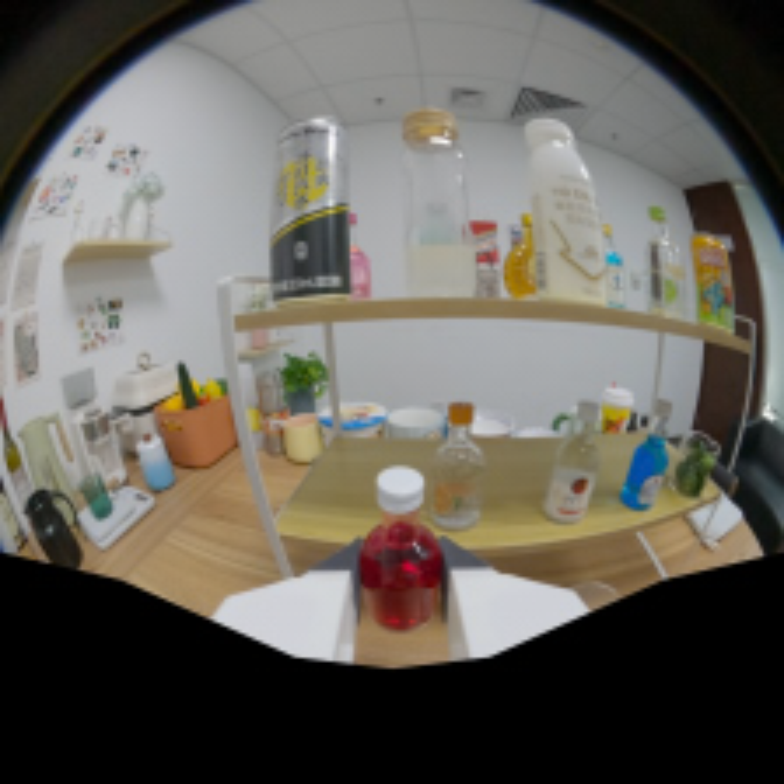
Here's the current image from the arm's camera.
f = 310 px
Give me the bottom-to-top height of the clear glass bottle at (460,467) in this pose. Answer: Its top is 9.6 cm up.
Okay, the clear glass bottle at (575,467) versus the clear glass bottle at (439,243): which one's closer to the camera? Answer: Pretty sure it's the clear glass bottle at (439,243).
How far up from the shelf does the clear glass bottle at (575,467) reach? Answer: I'd say 9.6 cm.
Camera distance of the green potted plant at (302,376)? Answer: Looks like 138.9 cm.
